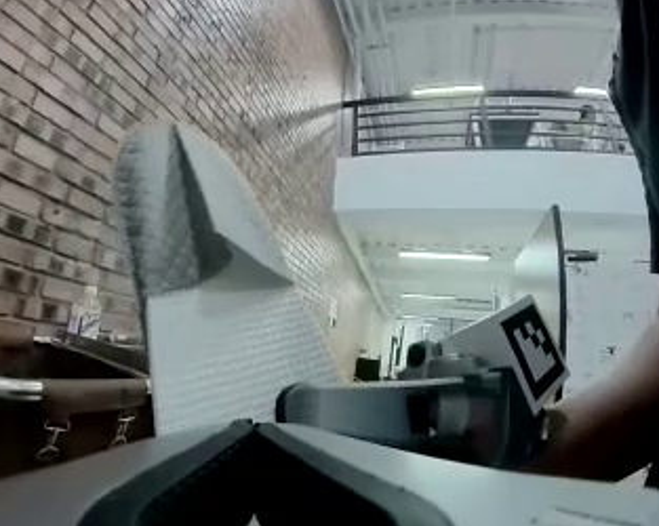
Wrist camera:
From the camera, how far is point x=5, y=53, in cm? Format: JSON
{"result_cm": 41}
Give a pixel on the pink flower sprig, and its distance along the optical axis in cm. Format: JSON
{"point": null, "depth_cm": null}
